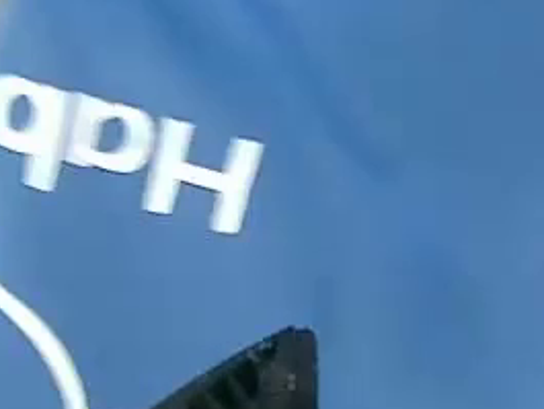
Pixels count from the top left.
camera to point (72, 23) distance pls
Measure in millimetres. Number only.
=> 167
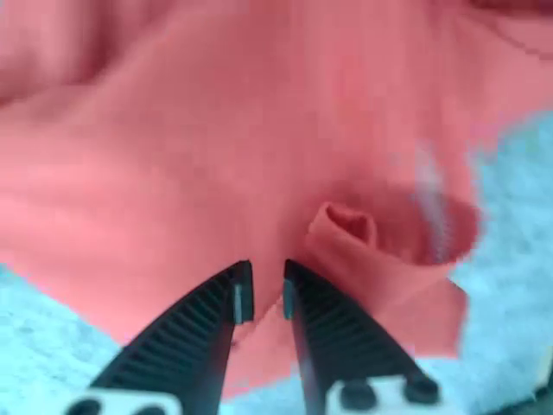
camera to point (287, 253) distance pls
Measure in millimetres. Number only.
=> 146
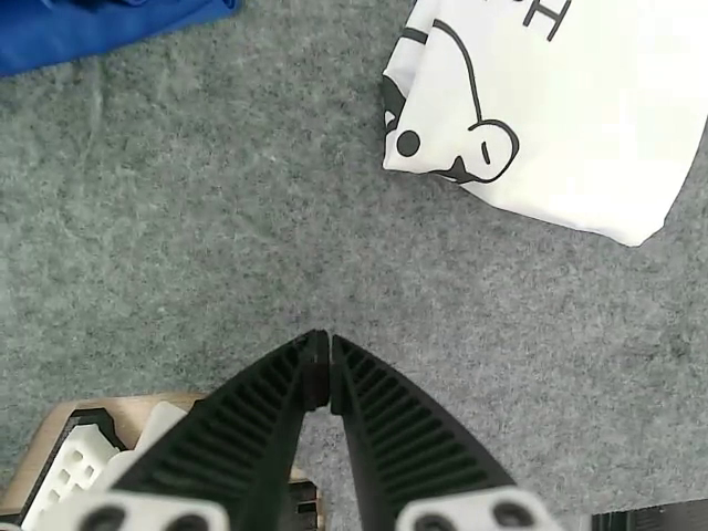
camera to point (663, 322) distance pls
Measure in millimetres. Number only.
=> 283
